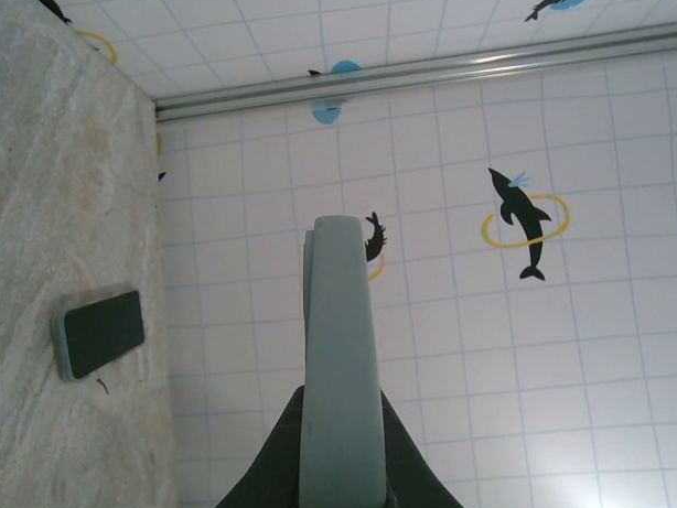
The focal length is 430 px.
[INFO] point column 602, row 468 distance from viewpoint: 64.2 cm.
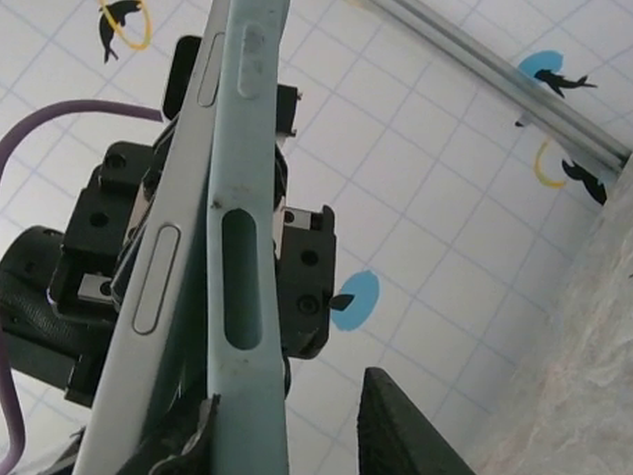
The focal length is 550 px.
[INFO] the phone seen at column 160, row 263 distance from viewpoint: 10.3 cm.
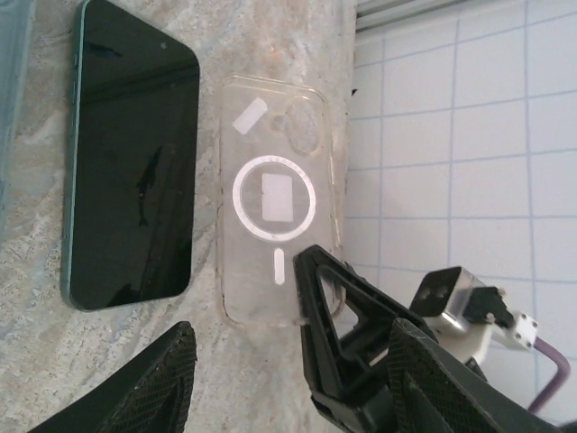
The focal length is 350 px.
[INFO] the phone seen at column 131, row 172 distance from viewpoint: 17.7 cm.
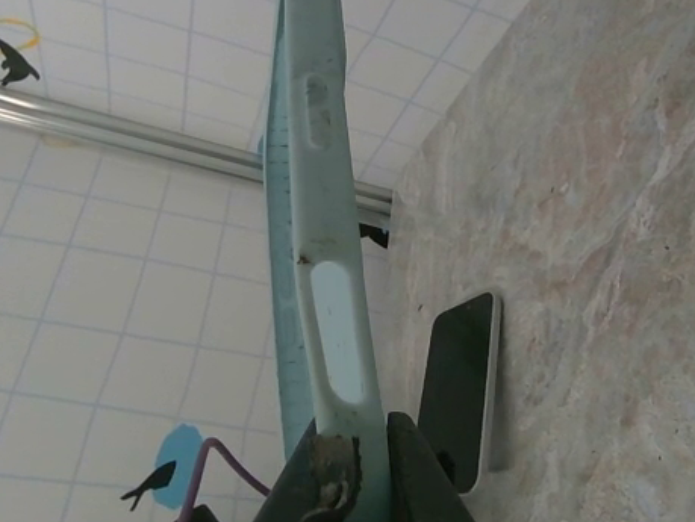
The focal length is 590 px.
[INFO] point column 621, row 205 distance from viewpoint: 33.0 cm.
